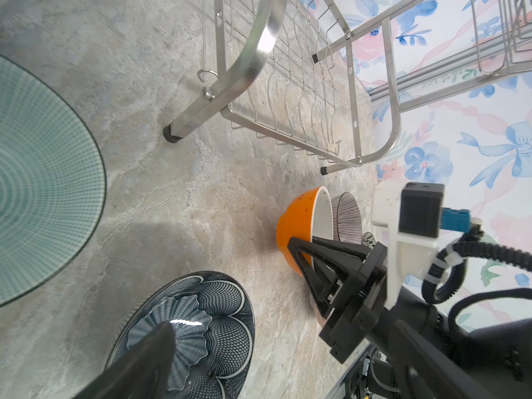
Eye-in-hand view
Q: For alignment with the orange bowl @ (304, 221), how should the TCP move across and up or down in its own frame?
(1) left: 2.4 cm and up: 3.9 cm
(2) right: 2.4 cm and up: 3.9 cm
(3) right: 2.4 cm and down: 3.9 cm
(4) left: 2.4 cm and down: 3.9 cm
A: 3
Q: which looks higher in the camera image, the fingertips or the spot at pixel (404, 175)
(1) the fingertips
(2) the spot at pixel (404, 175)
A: 2
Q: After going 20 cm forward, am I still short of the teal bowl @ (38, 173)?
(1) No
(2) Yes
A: 1
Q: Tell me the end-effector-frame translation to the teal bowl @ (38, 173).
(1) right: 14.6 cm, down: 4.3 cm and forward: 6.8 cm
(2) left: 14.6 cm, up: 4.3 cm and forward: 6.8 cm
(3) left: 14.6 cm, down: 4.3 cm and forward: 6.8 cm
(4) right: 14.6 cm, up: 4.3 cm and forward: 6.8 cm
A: 2
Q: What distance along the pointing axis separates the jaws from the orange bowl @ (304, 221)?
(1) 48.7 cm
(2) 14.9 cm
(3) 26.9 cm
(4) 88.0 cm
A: 2
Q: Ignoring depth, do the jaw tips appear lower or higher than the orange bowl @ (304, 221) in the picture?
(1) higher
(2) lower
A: 2
